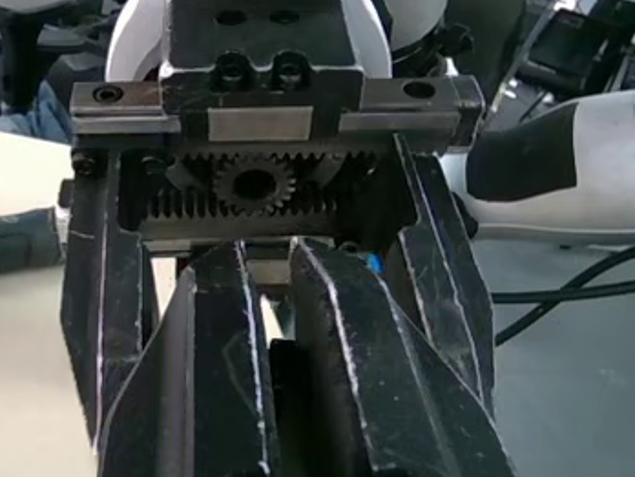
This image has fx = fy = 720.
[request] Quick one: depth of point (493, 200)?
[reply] about 348 mm
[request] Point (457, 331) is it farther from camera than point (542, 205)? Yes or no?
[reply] no
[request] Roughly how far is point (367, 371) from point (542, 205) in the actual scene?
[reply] about 282 mm
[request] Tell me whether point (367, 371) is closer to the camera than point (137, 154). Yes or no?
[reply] yes
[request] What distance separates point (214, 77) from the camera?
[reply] about 120 mm
